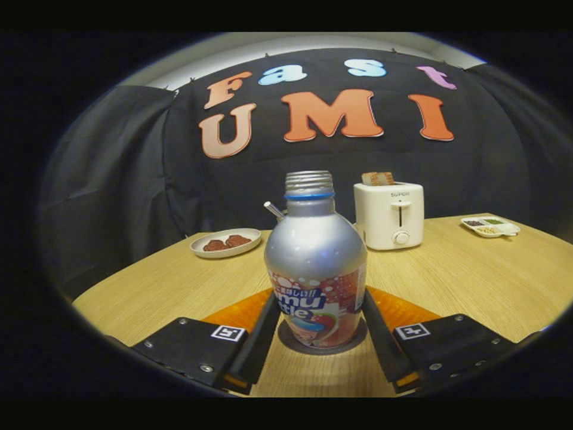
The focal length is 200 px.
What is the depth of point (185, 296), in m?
0.266
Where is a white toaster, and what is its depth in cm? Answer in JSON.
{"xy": [388, 203], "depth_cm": 36.8}
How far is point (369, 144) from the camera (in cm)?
65.7
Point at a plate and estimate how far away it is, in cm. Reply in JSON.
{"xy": [250, 233], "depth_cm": 58.3}
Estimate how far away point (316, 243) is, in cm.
10.3
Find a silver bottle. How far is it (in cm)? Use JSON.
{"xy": [316, 252], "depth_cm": 10.1}
